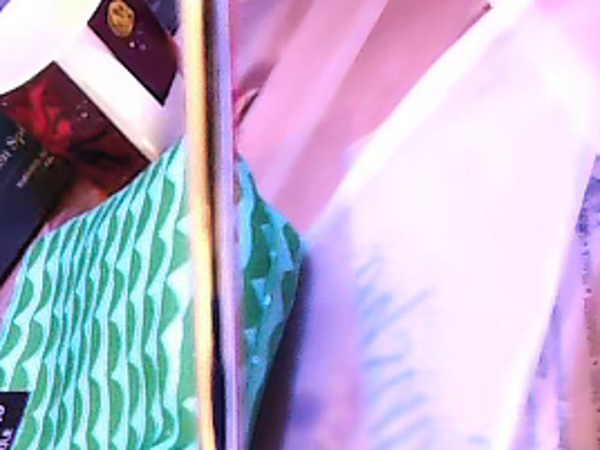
d(the spot at (61, 310), the spot at (585, 229)) (inches)	7.8
depth of the spot at (585, 229) (inches)	11.8
real distance the spot at (52, 296) to the spot at (79, 61) (inches)	3.7
viewer distance to the spot at (79, 61) (inches)	15.9
the spot at (52, 296) depth from viewpoint (inches)	15.8
camera range to the spot at (61, 310) (inches)	15.4
the spot at (48, 327) distance from lens (inches)	15.6
the spot at (139, 61) range from camera (inches)	16.6
